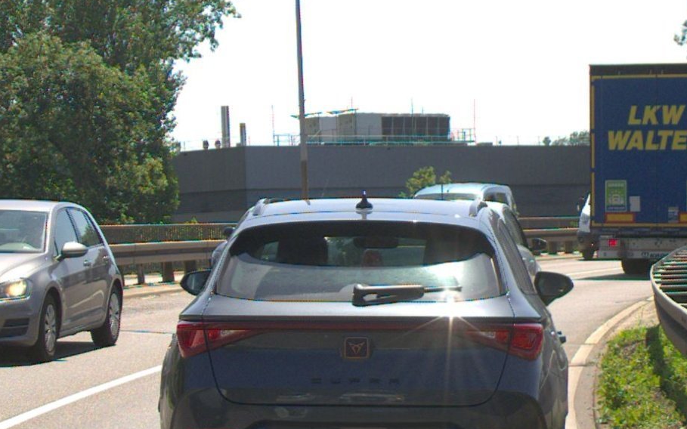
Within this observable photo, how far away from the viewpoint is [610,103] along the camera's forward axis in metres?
48.5

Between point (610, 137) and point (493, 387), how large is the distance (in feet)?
128

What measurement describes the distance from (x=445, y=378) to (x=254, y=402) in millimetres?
739

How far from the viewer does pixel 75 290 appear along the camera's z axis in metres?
23.3

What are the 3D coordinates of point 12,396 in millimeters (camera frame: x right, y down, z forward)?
(-2405, 1317, 18726)

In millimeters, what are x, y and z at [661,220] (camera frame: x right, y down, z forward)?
(5936, 110, 48681)

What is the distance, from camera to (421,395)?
32.3 ft

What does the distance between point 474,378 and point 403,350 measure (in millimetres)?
293

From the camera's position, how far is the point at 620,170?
4893 cm

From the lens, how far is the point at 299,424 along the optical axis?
9.90m

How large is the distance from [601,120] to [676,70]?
167 centimetres

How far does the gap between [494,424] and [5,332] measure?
13.3 m

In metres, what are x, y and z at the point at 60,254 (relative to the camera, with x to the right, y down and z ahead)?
(-2.58, 0.36, 23.55)

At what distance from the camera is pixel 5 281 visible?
22.9 metres

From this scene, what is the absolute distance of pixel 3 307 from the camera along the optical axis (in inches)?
893

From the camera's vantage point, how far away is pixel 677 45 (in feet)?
160

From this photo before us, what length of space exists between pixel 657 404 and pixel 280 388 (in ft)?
22.6

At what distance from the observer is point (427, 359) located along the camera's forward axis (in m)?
9.90
